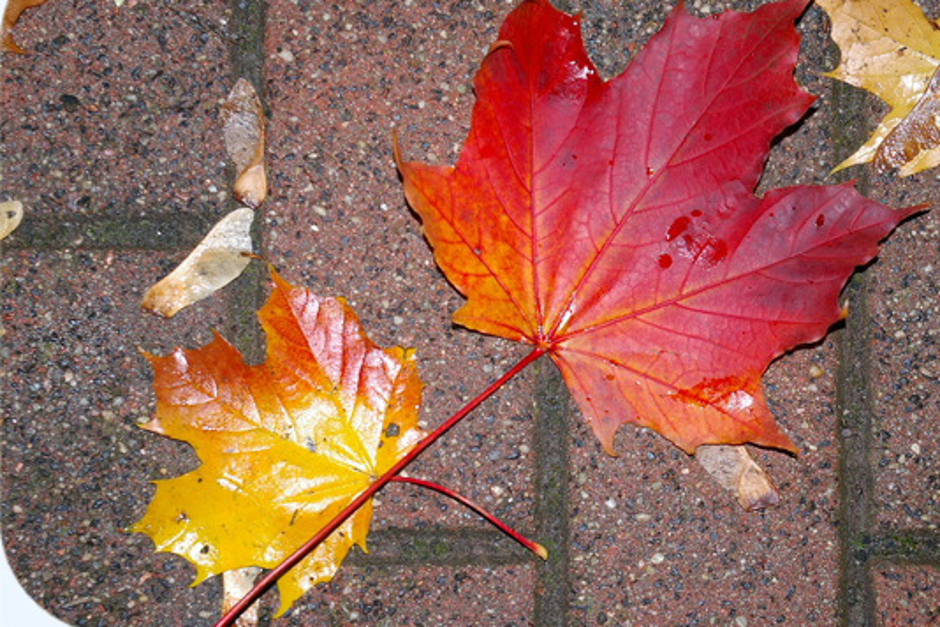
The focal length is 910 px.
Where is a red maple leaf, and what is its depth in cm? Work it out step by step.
Location: (645, 219)
Opposite edges: (493, 46), (793, 448)
Size in pixels = sqrt((793 - 493)^2 + (448 - 46)^2) = 502 px
Real size: about 15.7 cm
Distance from the camera = focal length * real size / size in pixels = 910 * 15.7 / 502 = 28.5 cm
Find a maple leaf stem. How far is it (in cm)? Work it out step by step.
Location: (479, 511)
Opposite edges: (398, 476), (546, 553)
Size in pixels = sqrt((546 - 398)^2 + (553 - 476)^2) = 167 px
Real size: about 5.6 cm
Distance from the camera = focal length * real size / size in pixels = 910 * 5.6 / 167 = 30.5 cm
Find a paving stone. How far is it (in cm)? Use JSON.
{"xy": [363, 206], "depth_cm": 33.0}
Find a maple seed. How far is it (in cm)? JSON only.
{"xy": [926, 115], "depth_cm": 32.7}
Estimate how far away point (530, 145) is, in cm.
28.3
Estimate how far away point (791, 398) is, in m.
0.33
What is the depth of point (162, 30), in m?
0.33
